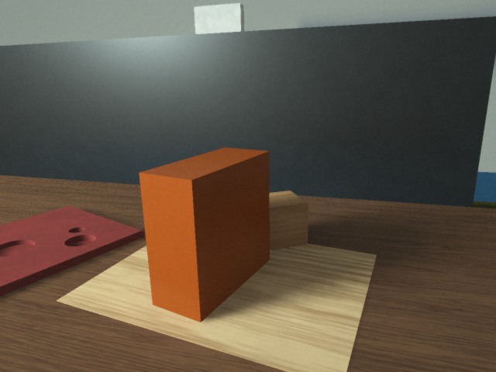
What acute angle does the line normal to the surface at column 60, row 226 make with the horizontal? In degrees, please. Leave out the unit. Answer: 90
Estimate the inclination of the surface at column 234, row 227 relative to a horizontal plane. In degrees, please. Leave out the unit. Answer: 90
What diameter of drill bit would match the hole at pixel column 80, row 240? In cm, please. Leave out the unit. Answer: 3.7
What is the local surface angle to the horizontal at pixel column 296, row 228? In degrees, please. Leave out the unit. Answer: 90
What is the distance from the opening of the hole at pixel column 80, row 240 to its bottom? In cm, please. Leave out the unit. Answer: 0.8
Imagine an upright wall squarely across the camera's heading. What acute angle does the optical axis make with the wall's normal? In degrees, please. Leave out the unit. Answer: 16
